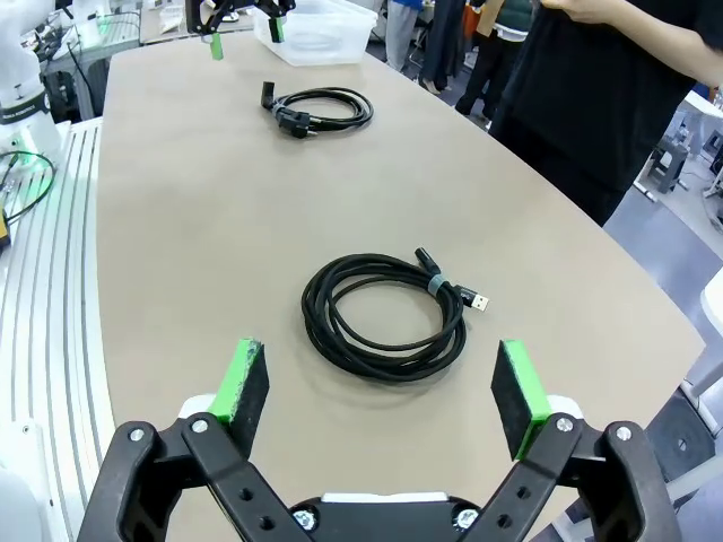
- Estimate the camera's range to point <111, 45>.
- roughly 1.339m
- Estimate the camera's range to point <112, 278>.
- roughly 0.337m
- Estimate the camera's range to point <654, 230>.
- roughly 2.216m
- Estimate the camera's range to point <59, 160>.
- roughly 0.695m
